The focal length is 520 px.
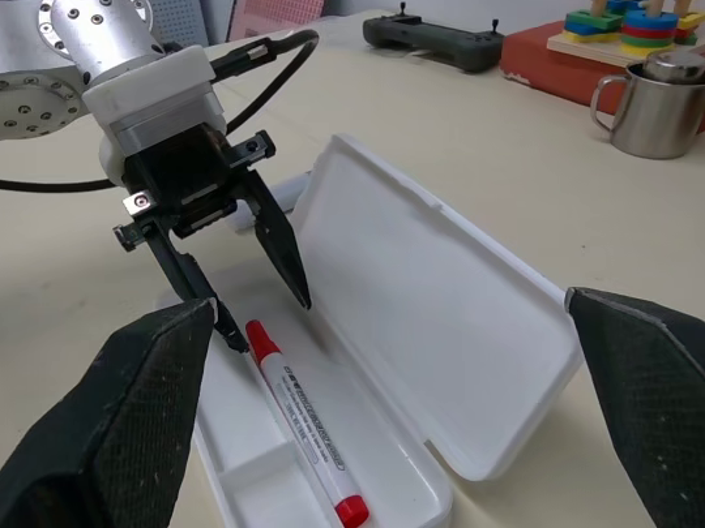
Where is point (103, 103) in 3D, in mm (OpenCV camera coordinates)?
(-100, -64, 201)

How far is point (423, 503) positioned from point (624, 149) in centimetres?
40.1

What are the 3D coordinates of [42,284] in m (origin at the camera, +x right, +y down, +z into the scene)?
(-0.214, 0.015, 0.347)

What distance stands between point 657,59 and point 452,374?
388mm

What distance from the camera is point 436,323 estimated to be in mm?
242

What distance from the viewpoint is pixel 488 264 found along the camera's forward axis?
8.68 inches

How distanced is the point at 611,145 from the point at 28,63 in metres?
0.48

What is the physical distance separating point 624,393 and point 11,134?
1.028 ft

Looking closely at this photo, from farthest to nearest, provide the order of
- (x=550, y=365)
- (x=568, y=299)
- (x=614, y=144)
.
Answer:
(x=614, y=144) → (x=550, y=365) → (x=568, y=299)

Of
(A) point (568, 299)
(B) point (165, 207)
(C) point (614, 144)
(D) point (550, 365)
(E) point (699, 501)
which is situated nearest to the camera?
(E) point (699, 501)

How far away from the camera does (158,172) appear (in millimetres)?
246

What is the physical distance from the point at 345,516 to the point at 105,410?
0.569 ft

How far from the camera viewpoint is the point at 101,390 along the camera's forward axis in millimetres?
65

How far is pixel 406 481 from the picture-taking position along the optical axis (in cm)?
22.5

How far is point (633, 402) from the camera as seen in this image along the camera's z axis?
0.08 m

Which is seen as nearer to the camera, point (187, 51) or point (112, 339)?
point (112, 339)

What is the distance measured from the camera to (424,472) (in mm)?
227

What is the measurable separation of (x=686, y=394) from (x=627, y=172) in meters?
0.44

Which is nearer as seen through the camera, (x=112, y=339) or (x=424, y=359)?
(x=112, y=339)

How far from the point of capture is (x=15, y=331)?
312 millimetres

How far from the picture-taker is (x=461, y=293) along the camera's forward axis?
9.12 inches

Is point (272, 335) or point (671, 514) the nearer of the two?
point (671, 514)

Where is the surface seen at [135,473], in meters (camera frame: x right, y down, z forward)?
(-0.028, 0.027, 0.065)
